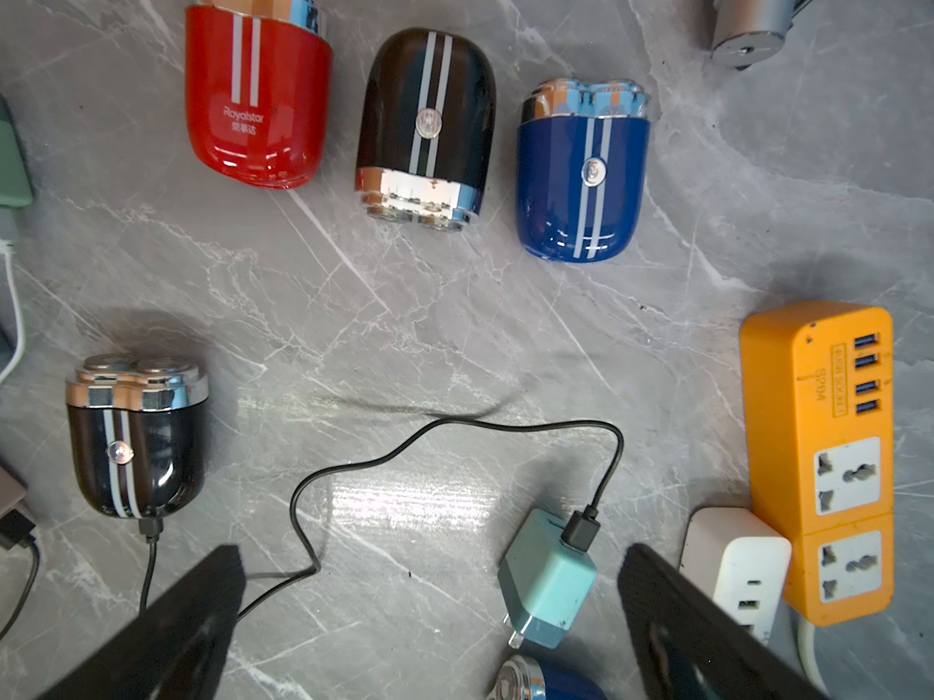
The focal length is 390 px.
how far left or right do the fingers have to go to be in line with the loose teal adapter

right 5.4 cm

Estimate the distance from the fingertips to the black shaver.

about 15.3 cm

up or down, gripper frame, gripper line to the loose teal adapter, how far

down 9.0 cm

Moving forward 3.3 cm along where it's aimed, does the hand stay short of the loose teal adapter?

yes

